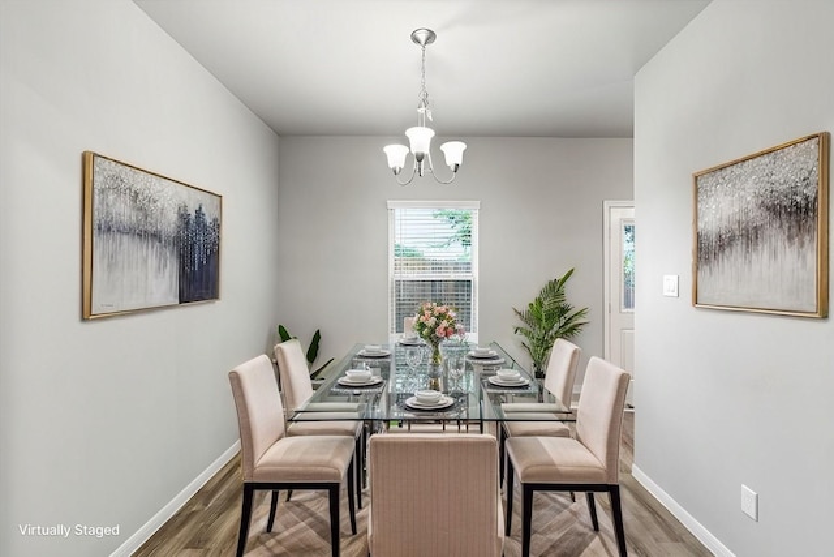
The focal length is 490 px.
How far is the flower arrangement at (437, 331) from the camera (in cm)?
274.6
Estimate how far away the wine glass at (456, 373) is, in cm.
295.4
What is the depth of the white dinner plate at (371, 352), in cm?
336.9
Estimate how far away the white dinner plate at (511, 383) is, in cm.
252.1
